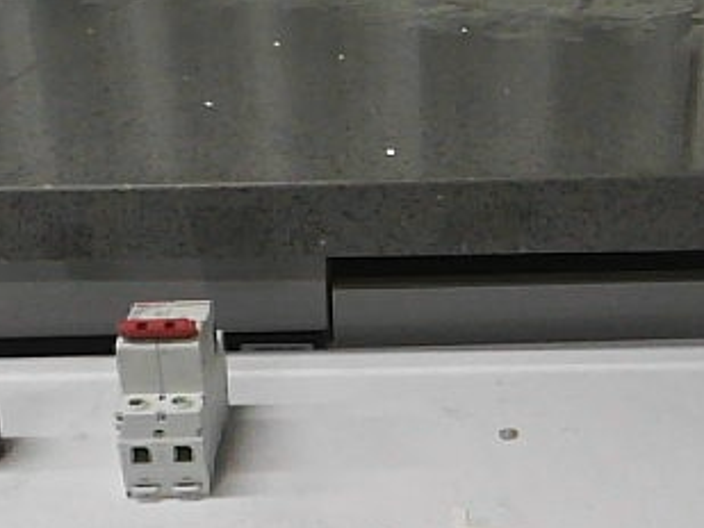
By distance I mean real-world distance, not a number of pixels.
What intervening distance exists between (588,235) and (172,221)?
0.672 ft

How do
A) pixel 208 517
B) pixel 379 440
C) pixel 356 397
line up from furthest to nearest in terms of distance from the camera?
pixel 356 397 > pixel 379 440 > pixel 208 517

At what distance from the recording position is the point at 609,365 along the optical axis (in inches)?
22.35

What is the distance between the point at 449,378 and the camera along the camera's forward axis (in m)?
0.561

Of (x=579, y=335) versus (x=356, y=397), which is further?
(x=579, y=335)

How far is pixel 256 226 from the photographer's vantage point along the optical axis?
554mm

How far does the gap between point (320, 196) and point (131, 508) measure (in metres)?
0.176

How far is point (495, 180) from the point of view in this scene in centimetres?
54.1

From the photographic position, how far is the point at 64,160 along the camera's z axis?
594mm

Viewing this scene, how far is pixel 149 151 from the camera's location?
60.7 centimetres

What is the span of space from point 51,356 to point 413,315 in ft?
0.644

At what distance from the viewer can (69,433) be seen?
20.65 inches

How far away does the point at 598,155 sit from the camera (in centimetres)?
57.2

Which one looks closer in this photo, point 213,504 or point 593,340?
point 213,504

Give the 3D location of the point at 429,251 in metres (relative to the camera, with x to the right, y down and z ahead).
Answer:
(0.038, -0.006, 0.555)

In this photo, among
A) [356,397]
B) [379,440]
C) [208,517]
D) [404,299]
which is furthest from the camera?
[404,299]

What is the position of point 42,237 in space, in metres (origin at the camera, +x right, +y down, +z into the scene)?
(-0.153, -0.013, 0.559)

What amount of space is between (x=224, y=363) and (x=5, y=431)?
0.109 meters

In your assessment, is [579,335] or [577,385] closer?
[577,385]

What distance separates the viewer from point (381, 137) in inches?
24.25

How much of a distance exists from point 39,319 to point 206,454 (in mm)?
173

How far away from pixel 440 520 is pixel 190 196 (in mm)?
204

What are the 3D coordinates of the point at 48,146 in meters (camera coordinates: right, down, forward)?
(-0.165, -0.064, 0.618)
